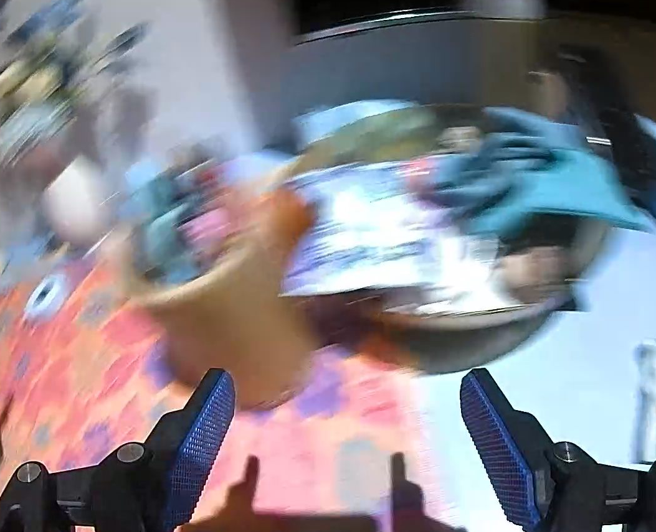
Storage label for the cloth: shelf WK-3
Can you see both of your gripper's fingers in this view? Yes, both fingers are visible near the bottom of the view.
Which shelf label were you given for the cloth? Shelf WK-3
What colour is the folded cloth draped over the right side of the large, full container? Teal blue
Could you estimate how far the blue cloth at (545,188) is from the camera? 19.5 cm
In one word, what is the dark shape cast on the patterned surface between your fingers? Shadow
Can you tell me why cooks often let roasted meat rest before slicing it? Resting helps the meat hold on to more of its juices when it is cut.
